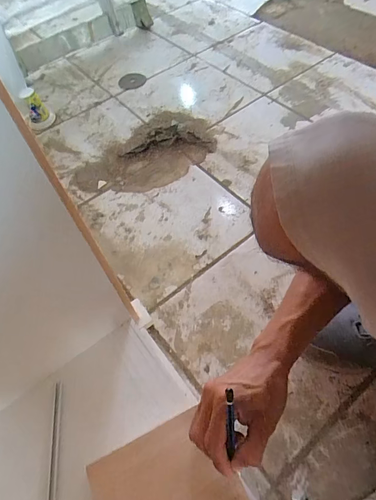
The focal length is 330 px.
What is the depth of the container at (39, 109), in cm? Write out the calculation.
Edges: (21, 92), (50, 127)
Real span ~ 12.1 cm
Span in pixels = sqrt((50 - 21)**2 + (127 - 92)**2) = 45 px
Depth = focal length * real span / span in pixels = 330 * 12.1 / 45 = 88.7 cm
